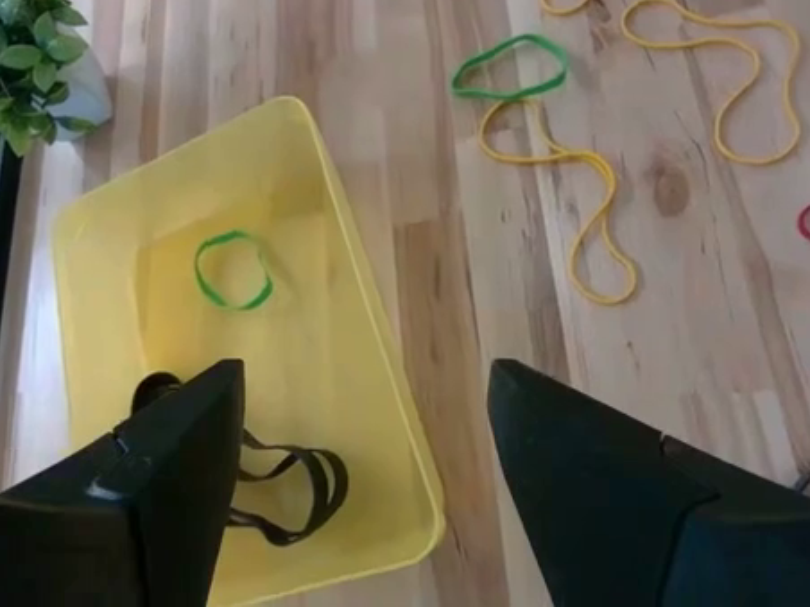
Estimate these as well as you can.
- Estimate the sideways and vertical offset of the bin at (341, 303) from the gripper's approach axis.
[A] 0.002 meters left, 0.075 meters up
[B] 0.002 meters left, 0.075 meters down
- [B] 0.002 meters left, 0.075 meters down
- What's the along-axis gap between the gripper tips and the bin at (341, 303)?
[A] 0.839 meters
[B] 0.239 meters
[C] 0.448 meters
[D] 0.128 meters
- [B] 0.239 meters
